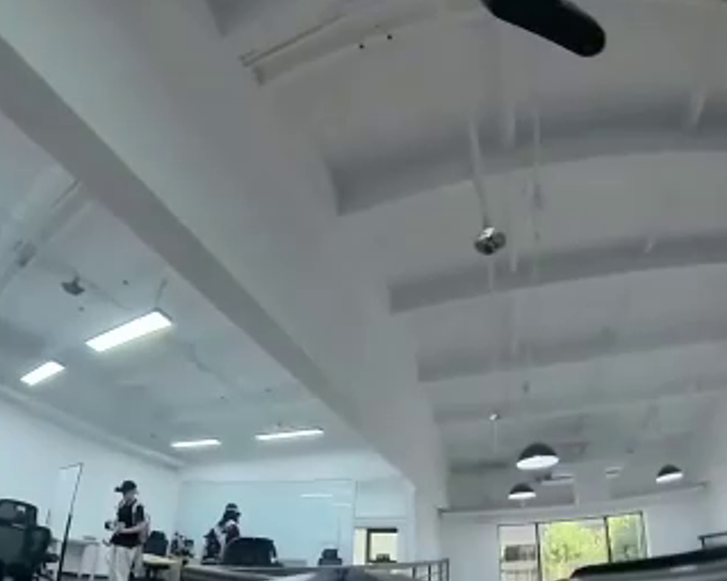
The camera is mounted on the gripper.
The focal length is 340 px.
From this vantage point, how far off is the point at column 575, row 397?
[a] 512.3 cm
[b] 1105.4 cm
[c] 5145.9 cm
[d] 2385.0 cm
[a] 512.3 cm
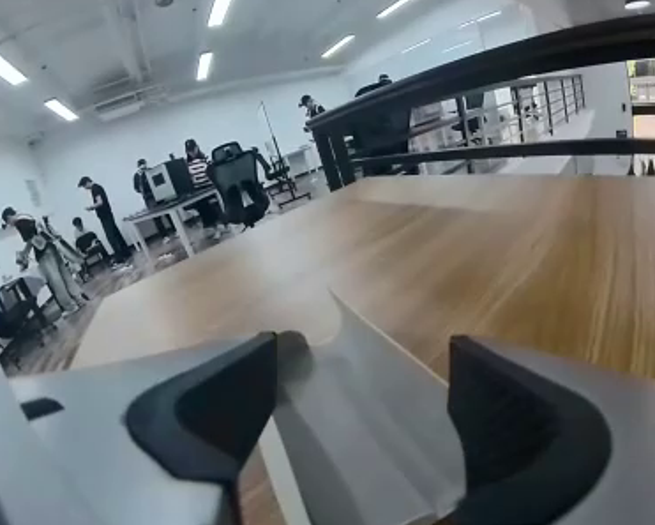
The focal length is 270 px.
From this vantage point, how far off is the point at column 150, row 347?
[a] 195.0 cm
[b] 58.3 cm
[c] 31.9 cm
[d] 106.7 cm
[c] 31.9 cm
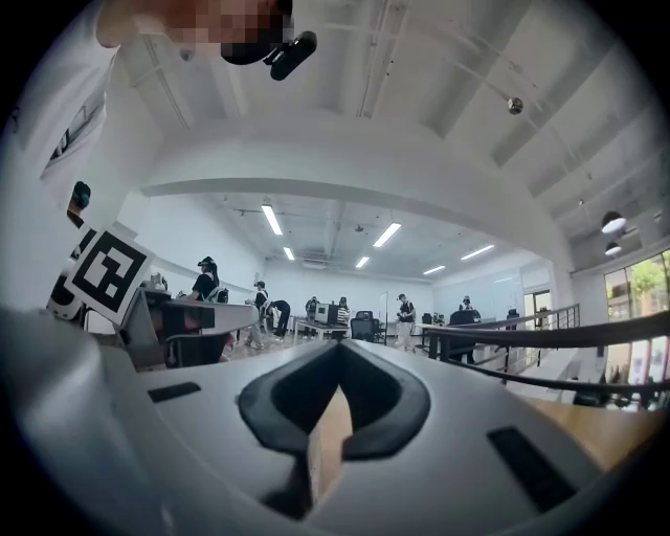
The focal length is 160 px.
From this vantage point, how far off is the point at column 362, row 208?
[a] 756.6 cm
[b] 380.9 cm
[b] 380.9 cm
